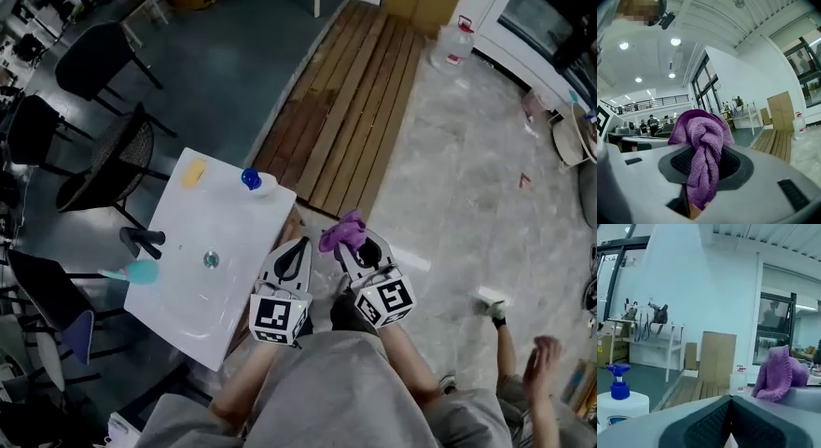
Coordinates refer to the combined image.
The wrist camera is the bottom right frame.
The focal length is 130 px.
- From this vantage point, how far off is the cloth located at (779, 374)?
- about 0.3 ft
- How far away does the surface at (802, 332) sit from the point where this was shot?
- about 7.9 ft
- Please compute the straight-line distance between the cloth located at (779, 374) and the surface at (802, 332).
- about 10.2 ft
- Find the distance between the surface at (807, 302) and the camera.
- about 7.8 ft
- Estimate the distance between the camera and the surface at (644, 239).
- about 8.2 ft
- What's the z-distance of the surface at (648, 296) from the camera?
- about 7.5 ft
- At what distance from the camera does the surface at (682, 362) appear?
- about 7.1 ft
